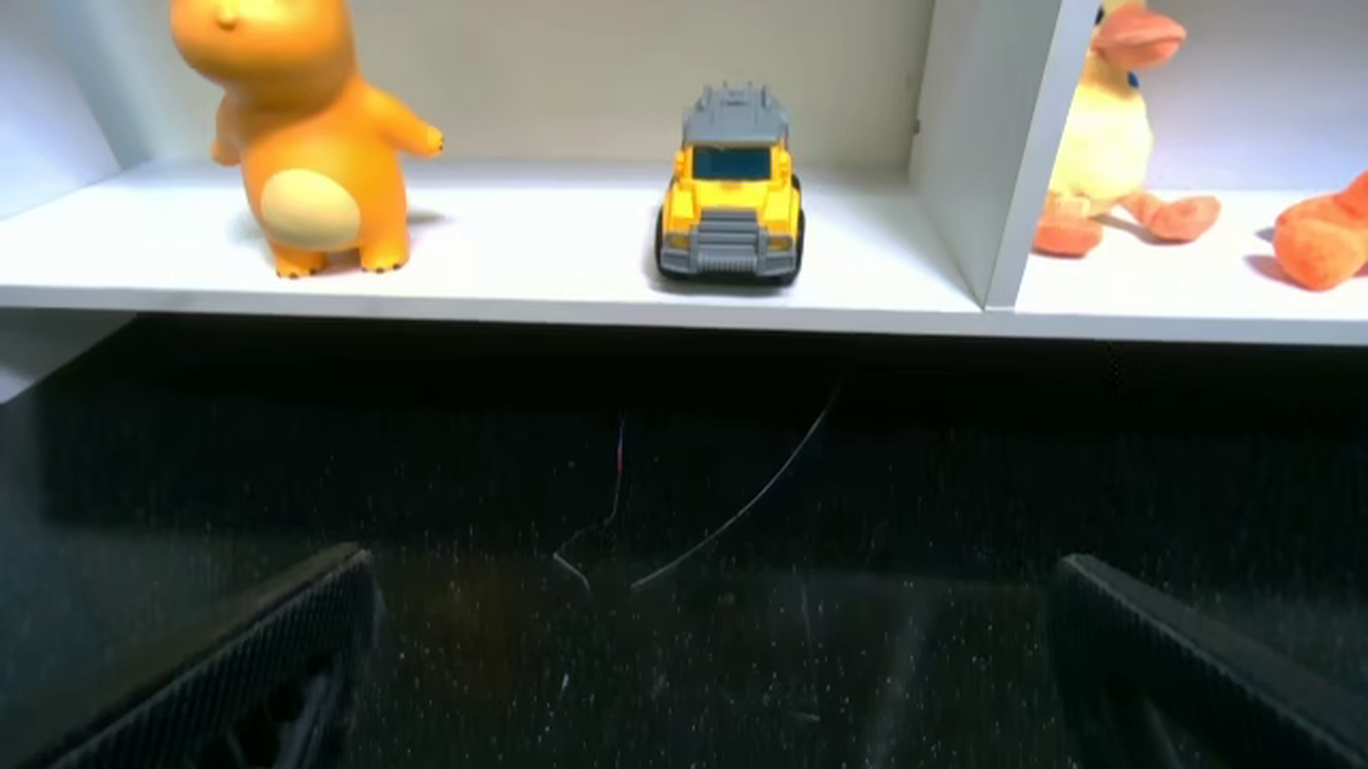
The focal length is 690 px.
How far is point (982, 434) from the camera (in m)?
0.368
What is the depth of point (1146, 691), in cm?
7.9
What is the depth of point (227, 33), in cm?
25.4
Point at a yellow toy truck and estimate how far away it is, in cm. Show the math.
Location: (732, 189)
Edge pixels: (729, 86), (729, 278)
Span in the image = 278 − 86 = 192 px
Actual span ≈ 8.2 cm
Depth = focal length × actual span ÷ span in the image = 690 × 8.2 ÷ 192 = 29.5 cm
